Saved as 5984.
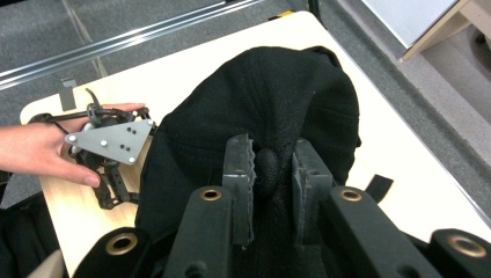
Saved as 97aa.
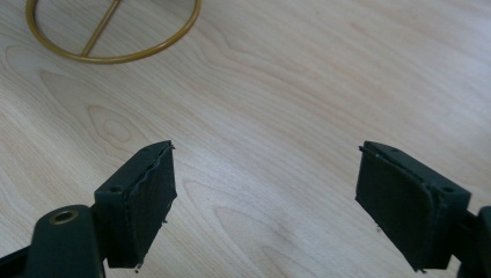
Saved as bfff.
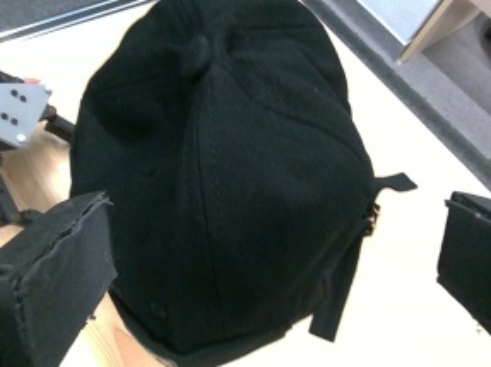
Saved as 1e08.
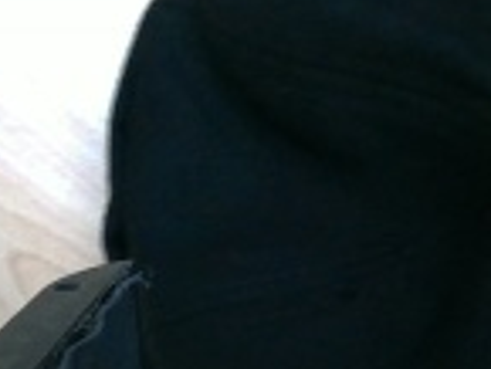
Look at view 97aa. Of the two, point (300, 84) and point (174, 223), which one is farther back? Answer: Point (300, 84) is more distant.
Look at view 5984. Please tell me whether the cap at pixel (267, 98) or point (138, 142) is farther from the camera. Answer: That's point (138, 142).
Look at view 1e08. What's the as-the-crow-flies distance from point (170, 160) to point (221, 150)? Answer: About 1.5 cm apart.
